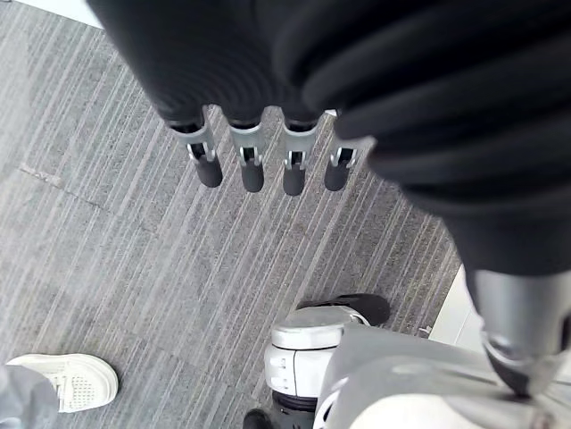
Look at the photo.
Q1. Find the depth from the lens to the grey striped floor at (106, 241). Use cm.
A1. about 63.6 cm

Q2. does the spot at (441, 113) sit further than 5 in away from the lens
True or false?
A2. false

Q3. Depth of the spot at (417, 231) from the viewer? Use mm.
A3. about 556 mm

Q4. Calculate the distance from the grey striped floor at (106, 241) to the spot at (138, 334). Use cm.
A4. about 23.0 cm

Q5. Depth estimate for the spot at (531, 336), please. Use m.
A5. about 0.093 m

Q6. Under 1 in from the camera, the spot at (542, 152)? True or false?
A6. false

